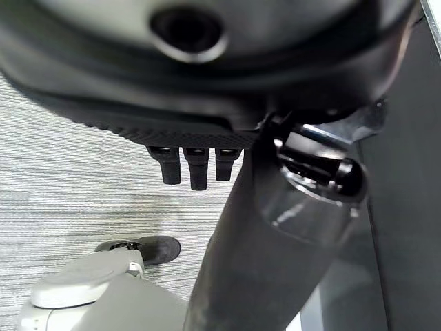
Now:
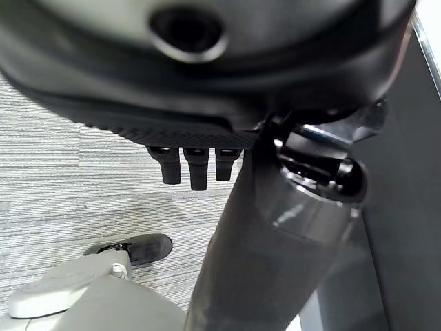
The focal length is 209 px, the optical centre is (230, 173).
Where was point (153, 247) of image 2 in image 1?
[161, 249]
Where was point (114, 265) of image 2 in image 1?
[131, 264]
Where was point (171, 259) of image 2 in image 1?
[177, 263]
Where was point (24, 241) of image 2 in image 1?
[39, 232]
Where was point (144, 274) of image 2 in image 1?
[150, 275]
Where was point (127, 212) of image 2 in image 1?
[140, 212]
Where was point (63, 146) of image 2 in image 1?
[86, 143]
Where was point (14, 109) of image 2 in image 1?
hidden
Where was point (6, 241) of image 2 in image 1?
[23, 230]
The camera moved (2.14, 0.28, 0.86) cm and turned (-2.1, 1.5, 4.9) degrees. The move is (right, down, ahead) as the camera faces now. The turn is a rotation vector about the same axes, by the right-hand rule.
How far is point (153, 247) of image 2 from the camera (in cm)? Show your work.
In image 1: (161, 249)
Lens distortion: small
Corrected for the turn = (161, 249) rotated by (2.1, -1.5, -4.9) degrees = (162, 247)
Parallax in x = 162 - 153 = 9 px, too small to triangulate
Depth ≈ 49.8 cm
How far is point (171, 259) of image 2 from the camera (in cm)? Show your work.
In image 1: (177, 263)
Lens distortion: small
Corrected for the turn = (177, 263) rotated by (2.1, -1.5, -4.9) degrees = (180, 259)
Parallax in x = 180 - 171 = 9 px, too small to triangulate
Depth ≈ 54.1 cm
